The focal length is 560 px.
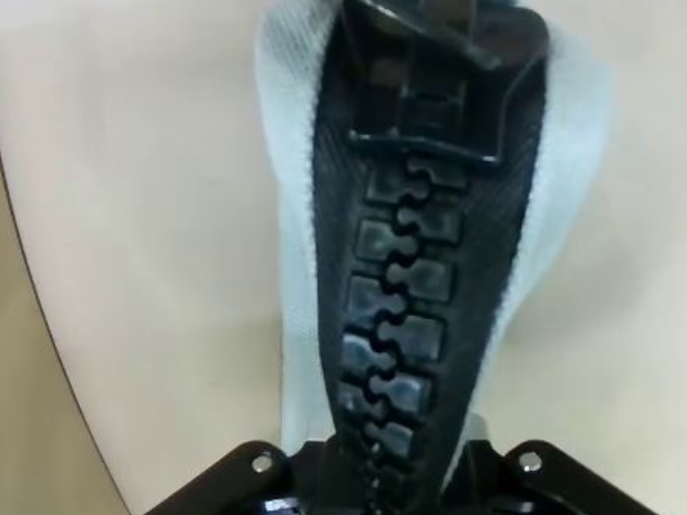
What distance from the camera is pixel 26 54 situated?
161 mm

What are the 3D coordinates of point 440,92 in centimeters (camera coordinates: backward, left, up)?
(-7.4, -1.3, 2.3)

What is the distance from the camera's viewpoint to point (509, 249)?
0.077 m

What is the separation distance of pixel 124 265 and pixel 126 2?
0.090 m

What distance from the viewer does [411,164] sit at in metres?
0.073

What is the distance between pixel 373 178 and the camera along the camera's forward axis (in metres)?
0.075

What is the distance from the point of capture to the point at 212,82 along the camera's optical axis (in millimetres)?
163

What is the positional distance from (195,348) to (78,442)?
0.227 ft

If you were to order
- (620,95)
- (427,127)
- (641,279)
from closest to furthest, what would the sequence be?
(427,127) → (620,95) → (641,279)

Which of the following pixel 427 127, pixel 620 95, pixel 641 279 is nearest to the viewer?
pixel 427 127

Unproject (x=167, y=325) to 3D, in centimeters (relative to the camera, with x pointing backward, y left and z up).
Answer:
(-19.3, 6.4, -2.5)

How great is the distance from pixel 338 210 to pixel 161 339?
0.140 meters

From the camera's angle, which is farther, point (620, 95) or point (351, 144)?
point (620, 95)

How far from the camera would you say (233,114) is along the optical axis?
16.6 cm

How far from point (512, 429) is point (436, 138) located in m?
0.165

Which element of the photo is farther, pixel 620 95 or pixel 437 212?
pixel 620 95

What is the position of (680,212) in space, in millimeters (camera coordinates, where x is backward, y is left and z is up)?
(-170, -119, 15)

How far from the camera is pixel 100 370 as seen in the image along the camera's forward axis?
20.1 centimetres

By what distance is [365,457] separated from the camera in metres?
0.086

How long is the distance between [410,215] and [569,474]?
6.1 centimetres

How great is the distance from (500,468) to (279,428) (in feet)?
0.408

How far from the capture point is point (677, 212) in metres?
0.170

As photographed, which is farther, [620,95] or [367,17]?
[620,95]
